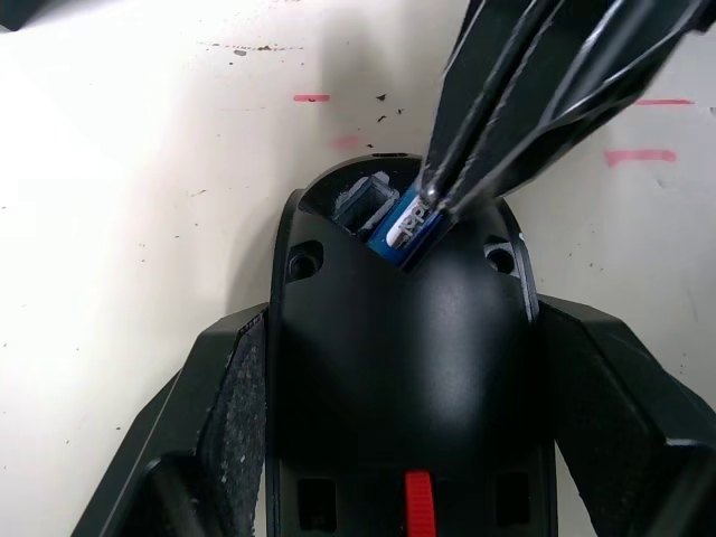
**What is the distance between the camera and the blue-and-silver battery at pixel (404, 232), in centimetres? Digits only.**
8.9

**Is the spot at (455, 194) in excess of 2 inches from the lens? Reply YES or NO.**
YES

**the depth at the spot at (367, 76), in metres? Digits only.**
0.135

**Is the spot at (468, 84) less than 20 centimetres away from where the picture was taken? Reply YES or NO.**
YES

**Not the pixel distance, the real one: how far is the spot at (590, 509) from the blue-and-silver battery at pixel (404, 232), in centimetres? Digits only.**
5.8

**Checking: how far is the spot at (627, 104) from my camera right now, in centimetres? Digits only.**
7.1

